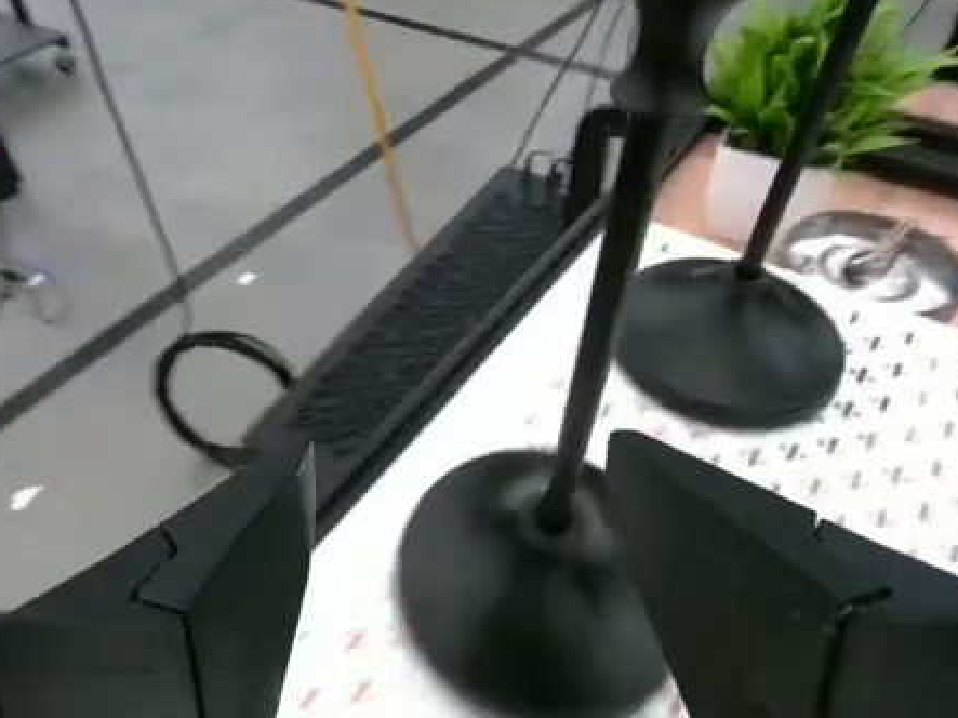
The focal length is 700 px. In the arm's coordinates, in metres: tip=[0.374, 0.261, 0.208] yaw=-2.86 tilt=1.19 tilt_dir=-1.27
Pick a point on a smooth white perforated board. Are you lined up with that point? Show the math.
Smooth white perforated board: at (930, 461)
Where the gripper would land, going straight down: (452, 634)
Gap right in the picture ≈ 0.131 m
Gap up in the picture ≈ 0.049 m
Picture right, in the arm's axes = (cos(yaw), sin(yaw)) = (cos(-2.86), sin(-2.86)) = (-0.961, -0.278)
Picture up, in the arm's axes = (-sin(yaw), cos(yaw)) = (0.278, -0.961)
Move = gap right × picture right + gap up × picture up = 0.131 × (-0.961, -0.278) + 0.049 × (0.278, -0.961) = (-0.112, -0.084) m
Target = tip + move = (0.374, 0.261) + (-0.112, -0.084) = (0.262, 0.177) m
Distance to move = √((-0.112)² + (-0.084)²) = 0.140 m
Lined up (within 0.02 m)? 0.140 ≥ 0.02, so no
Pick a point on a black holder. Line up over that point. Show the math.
Black holder: at (727, 349)
Where the gripper would land, going straight down: (452, 634)
Gap right in the picture ≈ 0.083 m
Gap up in the picture ≈ 0.077 m
Picture right, in the arm's axes = (cos(yaw), sin(yaw)) = (cos(-2.86), sin(-2.86)) = (-0.961, -0.278)
Picture up, in the arm's axes = (-sin(yaw), cos(yaw)) = (0.278, -0.961)
Move = gap right × picture right + gap up × picture up = 0.083 × (-0.961, -0.278) + 0.077 × (0.278, -0.961) = (-0.058, -0.097) m
Target = tip + move = (0.374, 0.261) + (-0.058, -0.097) = (0.316, 0.164) m
Distance to move = √((-0.058)² + (-0.097)²) = 0.113 m
Lined up already (within 0.02 m)? 0.113 ≥ 0.02, so no
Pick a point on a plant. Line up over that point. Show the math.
Plant: at (766, 59)
Where the gripper would land, going straight down: (452, 634)
Gap right in the picture ≈ 0.197 m
Gap up in the picture ≈ 0.329 m
Picture right, in the arm's axes = (cos(yaw), sin(yaw)) = (cos(-2.86), sin(-2.86)) = (-0.961, -0.278)
Picture up, in the arm's axes = (-sin(yaw), cos(yaw)) = (0.278, -0.961)
Move = gap right × picture right + gap up × picture up = 0.197 × (-0.961, -0.278) + 0.329 × (0.278, -0.961) = (-0.098, -0.371) m
Target = tip + move = (0.374, 0.261) + (-0.098, -0.371) = (0.276, -0.110) m
Distance to move = √((-0.098)² + (-0.371)²) = 0.384 m
Lined up already (within 0.02 m)? 0.384 ≥ 0.02, so no
